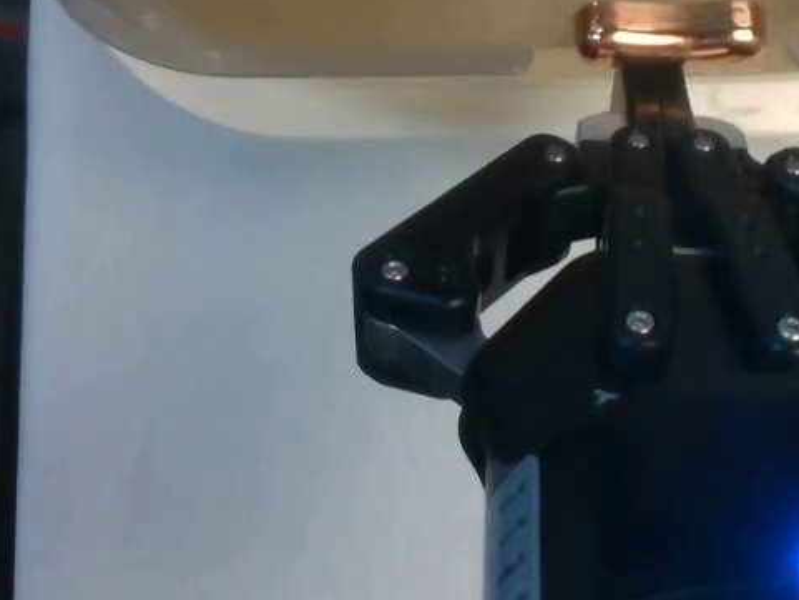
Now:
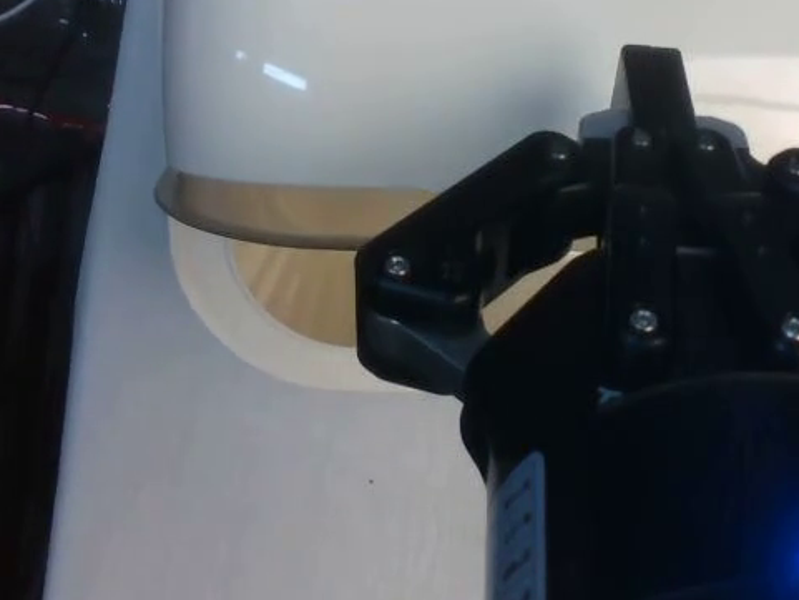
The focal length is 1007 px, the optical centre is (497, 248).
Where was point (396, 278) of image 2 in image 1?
moved
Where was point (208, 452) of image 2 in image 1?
[189, 309]
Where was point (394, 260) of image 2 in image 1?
moved
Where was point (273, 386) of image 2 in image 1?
[260, 223]
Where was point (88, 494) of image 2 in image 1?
[54, 363]
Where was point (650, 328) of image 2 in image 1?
moved
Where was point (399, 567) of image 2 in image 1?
[427, 447]
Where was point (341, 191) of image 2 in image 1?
out of view
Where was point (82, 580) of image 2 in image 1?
[55, 469]
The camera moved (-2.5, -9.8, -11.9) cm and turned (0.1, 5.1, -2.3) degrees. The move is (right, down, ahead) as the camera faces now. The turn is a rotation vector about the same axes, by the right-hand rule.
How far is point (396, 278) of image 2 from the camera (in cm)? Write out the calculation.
In image 1: it moved, so can't triangulate
Estimated depth ~ 15.6 cm
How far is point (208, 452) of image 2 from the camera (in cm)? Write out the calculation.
In image 1: (189, 309)
Lens distortion: small
With the camera's turn undone = (189, 309) rotated by (-0.1, -5.1, 2.3) degrees = (86, 298)
Disparity in y = 298 - 452 = -154 px
Pixels from centre = 298 - 248 = 50 px
Depth = (focal length * move down - pixels from centre * move ahead) / disparity = (1007 * (-9.8) - 50 * (-11.9)) / (-154) = (-9868.6 - (-595)) / (-154) = -9273.6 / (-154) = 60.2 cm
